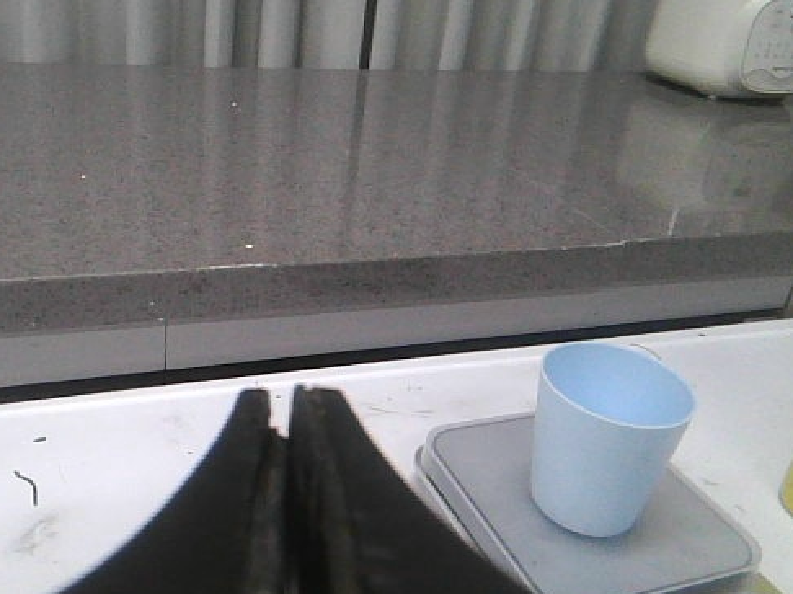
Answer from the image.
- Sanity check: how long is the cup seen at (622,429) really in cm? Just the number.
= 10.2
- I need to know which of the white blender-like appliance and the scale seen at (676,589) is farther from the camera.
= white blender-like appliance
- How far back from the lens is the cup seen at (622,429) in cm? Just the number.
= 38.3
